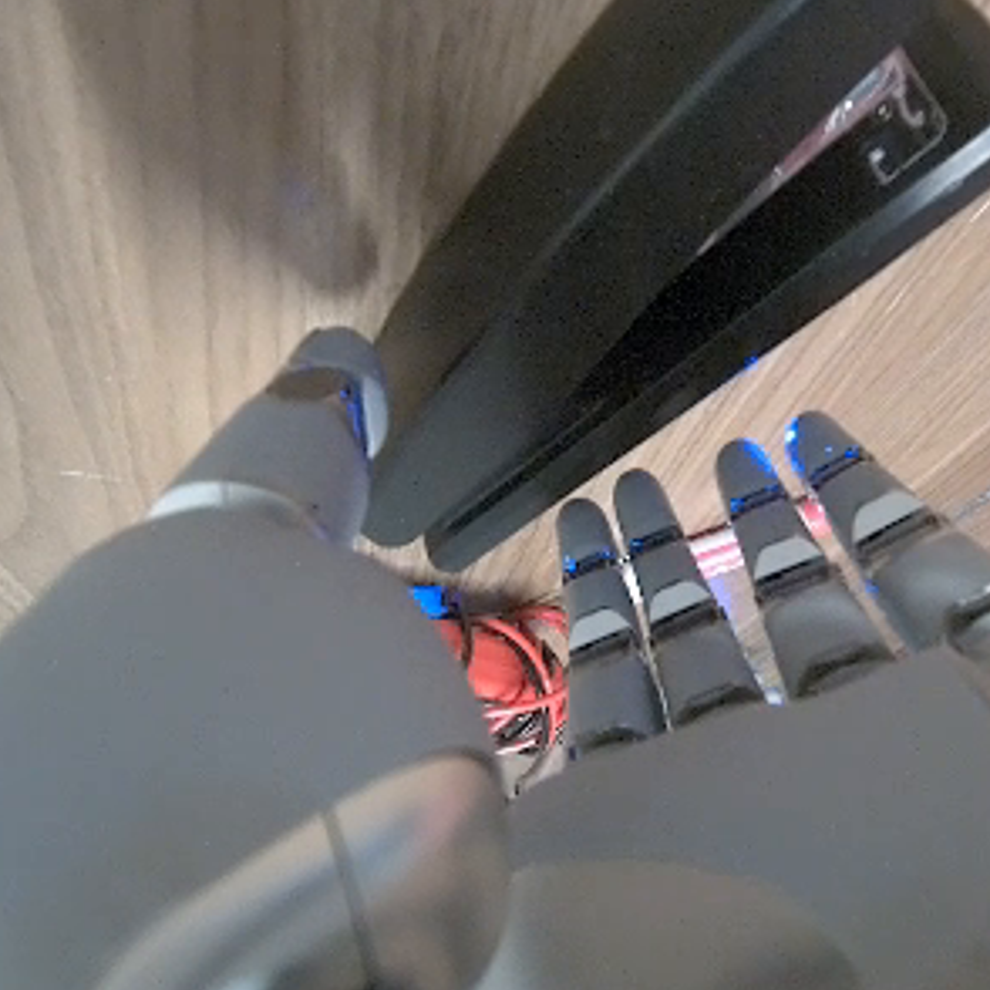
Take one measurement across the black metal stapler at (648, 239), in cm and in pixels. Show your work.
Real span: about 5.9 cm
Edge pixels: (539, 94), (743, 366)
Span in the image = sqrt((743 - 539)^2 + (366 - 94)^2) = 340 px
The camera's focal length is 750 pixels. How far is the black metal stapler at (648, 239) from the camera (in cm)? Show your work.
Distance = focal length * real span / span in the image = 750 * 5.9 / 340 = 13.0 cm
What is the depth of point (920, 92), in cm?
12.2
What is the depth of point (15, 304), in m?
0.134
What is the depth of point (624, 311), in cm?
13.3
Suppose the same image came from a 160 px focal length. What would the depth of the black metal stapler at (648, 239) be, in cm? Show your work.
Distance = focal length * real span / span in the image = 160 * 5.9 / 340 = 2.8 cm
